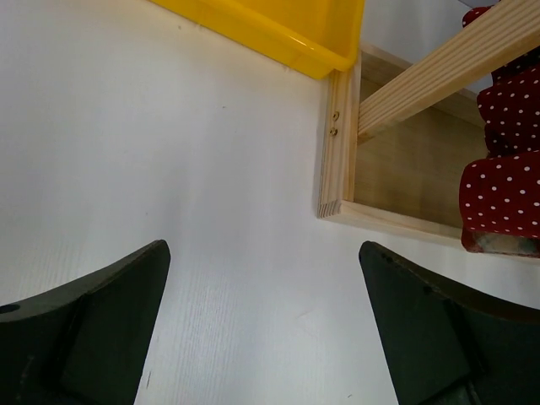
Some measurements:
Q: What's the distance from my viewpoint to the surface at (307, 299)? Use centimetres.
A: Maybe 38.6 cm.
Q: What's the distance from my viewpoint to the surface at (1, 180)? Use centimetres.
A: Maybe 29.1 cm.
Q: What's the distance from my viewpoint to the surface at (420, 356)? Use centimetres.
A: Maybe 9.3 cm.
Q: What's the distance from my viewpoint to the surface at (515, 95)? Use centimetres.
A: Maybe 29.1 cm.
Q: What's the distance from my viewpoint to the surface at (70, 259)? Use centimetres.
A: Maybe 30.1 cm.
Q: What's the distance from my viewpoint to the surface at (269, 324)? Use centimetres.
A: Maybe 36.3 cm.
